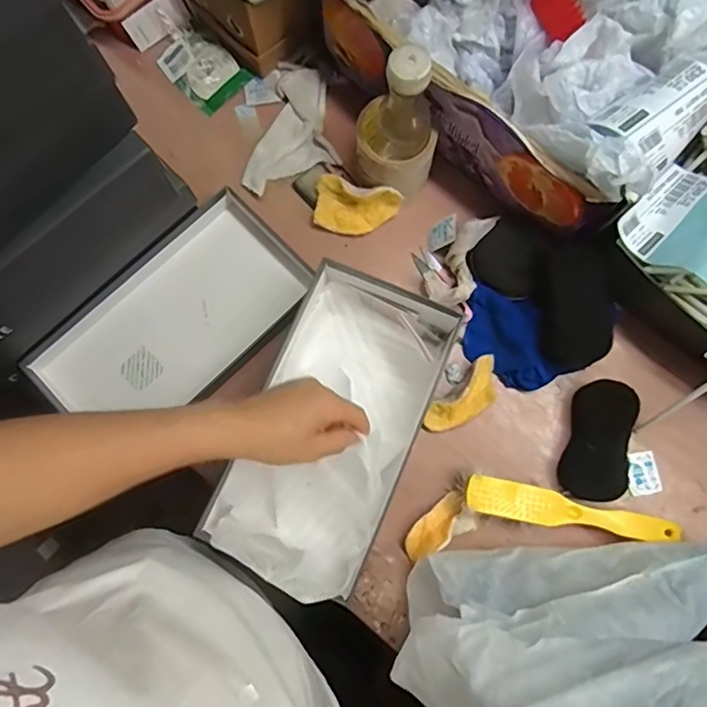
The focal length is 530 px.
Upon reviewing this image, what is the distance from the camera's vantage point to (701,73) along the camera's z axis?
464 mm

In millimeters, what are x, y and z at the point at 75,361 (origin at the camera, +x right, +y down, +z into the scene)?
(-319, 9, 611)

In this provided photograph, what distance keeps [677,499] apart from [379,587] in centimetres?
33.6

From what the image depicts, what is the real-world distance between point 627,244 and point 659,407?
181 millimetres

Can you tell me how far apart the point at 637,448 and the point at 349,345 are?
33.7 centimetres

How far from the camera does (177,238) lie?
0.633 meters

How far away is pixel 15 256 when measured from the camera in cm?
45.2

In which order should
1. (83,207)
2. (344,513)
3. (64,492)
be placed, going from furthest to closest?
(344,513) → (83,207) → (64,492)

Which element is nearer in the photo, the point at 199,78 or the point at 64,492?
the point at 64,492

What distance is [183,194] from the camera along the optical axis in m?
0.571

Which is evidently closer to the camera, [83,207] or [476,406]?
[83,207]

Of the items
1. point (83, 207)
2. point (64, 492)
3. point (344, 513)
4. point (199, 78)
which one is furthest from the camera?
point (199, 78)

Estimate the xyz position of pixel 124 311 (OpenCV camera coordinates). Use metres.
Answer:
(-0.269, -0.049, 0.628)

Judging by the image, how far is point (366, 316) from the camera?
602 millimetres

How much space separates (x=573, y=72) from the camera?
1.607 ft

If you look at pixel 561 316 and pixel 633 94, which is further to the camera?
pixel 561 316

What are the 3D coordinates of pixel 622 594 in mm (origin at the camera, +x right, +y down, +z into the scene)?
(245, 219, 485)

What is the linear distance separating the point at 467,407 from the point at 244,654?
0.336m

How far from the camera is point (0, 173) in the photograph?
38.5 cm

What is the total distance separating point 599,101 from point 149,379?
1.787ft

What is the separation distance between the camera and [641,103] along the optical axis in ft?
1.548

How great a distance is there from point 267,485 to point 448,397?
21.8 cm

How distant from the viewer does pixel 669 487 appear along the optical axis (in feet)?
1.914
